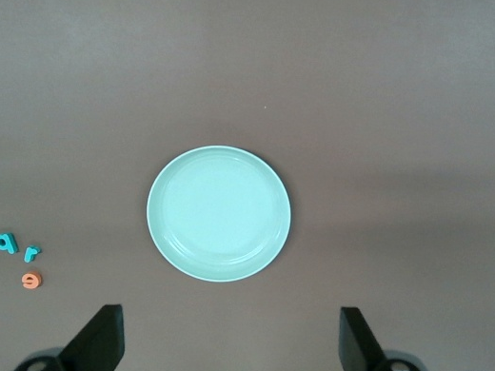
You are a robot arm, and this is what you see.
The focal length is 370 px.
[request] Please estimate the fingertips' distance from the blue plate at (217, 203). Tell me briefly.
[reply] About 36.7 cm from the blue plate.
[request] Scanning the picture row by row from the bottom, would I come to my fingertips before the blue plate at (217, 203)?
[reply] Yes.
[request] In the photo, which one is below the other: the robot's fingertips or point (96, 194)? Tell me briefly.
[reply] The robot's fingertips appear below point (96, 194) in the photo.
